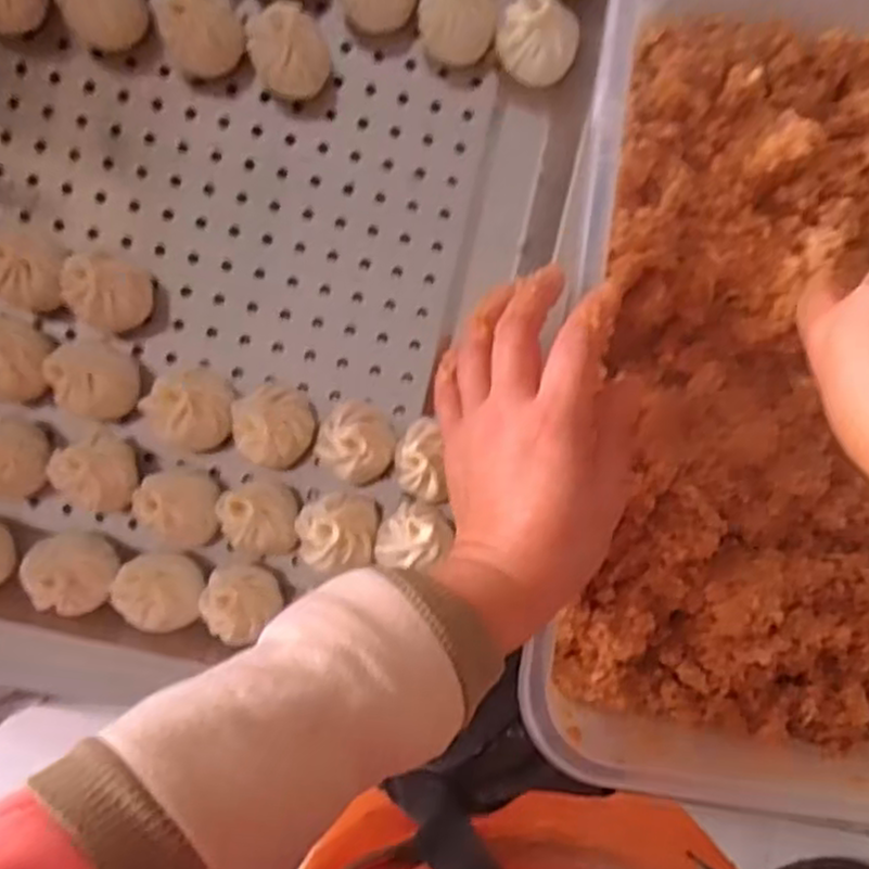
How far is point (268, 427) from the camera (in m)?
0.38
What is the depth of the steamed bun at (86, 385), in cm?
39.3
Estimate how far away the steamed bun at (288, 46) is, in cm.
39.7
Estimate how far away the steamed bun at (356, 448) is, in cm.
39.9
